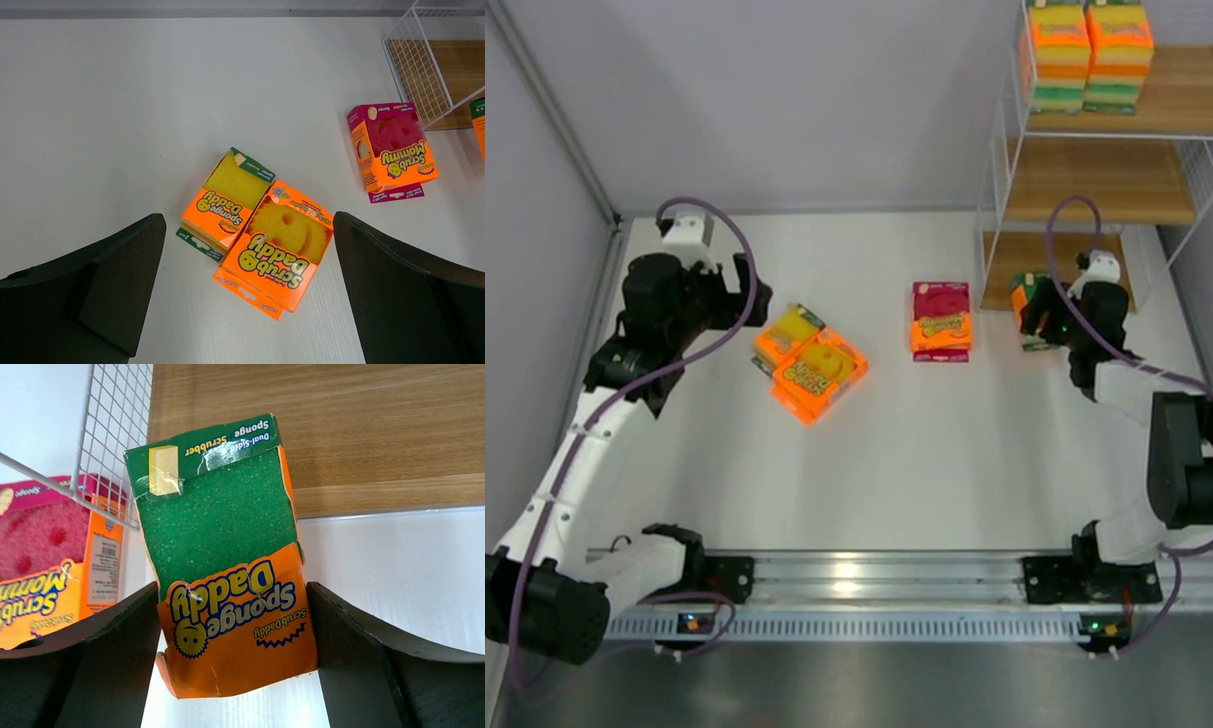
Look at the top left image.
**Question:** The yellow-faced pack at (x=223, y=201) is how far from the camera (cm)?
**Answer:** around 36.7 cm

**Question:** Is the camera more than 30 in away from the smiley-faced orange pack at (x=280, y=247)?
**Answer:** no

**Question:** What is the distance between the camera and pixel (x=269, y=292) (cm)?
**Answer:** around 35.2 cm

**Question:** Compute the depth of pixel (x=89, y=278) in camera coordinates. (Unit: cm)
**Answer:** around 8.1 cm

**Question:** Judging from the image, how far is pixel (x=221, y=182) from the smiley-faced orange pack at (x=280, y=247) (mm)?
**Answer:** around 111 mm

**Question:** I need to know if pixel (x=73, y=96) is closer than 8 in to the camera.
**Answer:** no

